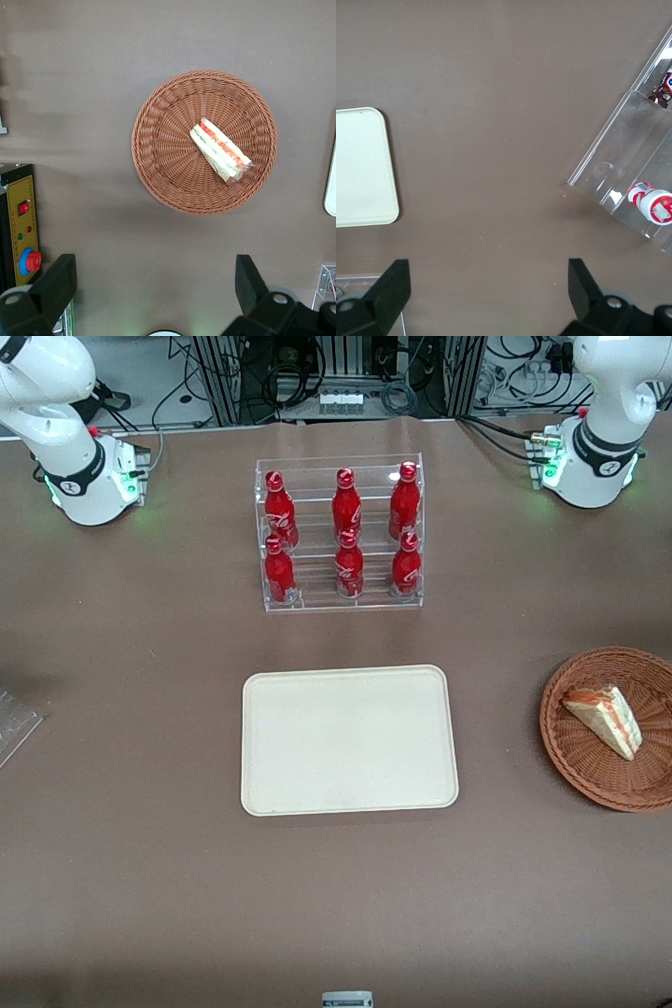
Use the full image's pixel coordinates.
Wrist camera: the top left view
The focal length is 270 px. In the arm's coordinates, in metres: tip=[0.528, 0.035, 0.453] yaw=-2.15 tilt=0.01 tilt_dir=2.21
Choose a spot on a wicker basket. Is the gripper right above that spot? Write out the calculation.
Wicker basket: pixel (162, 161)
Spot straight below the gripper: (172, 160)
Error right in the image ~ -0.022 m
Error up in the image ~ 0.000 m
Image right, in the arm's axes = (cos(yaw), sin(yaw)) = (cos(-2.15), sin(-2.15)) = (-0.547, -0.837)
Image up, in the arm's axes = (-sin(yaw), cos(yaw)) = (0.837, -0.547)
Move = error right * image right + error up * image up = -0.022 * (-0.547, -0.837) + 0.000 * (0.837, -0.547) = (0.012, 0.018) m
Goal = tip + move = (0.528, 0.035) + (0.012, 0.018) = (0.540, 0.053) m
Length of the move = sqrt(0.012**2 + 0.018**2) = 0.022 m
Lined up (within 0.02 m)? 0.022 >= 0.02, so no
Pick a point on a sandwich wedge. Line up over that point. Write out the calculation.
Sandwich wedge: pixel (220, 150)
Spot straight below the gripper: (172, 160)
Error right in the image ~ 0.093 m
Error up in the image ~ 0.030 m
Image right, in the arm's axes = (cos(yaw), sin(yaw)) = (cos(-2.15), sin(-2.15)) = (-0.547, -0.837)
Image up, in the arm's axes = (-sin(yaw), cos(yaw)) = (0.837, -0.547)
Move = error right * image right + error up * image up = 0.093 * (-0.547, -0.837) + 0.030 * (0.837, -0.547) = (-0.026, -0.094) m
Goal = tip + move = (0.528, 0.035) + (-0.026, -0.094) = (0.502, -0.059) m
Length of the move = sqrt((-0.026)**2 + (-0.094)**2) = 0.098 m
Already lined up (within 0.02 m)? 0.098 >= 0.02, so no
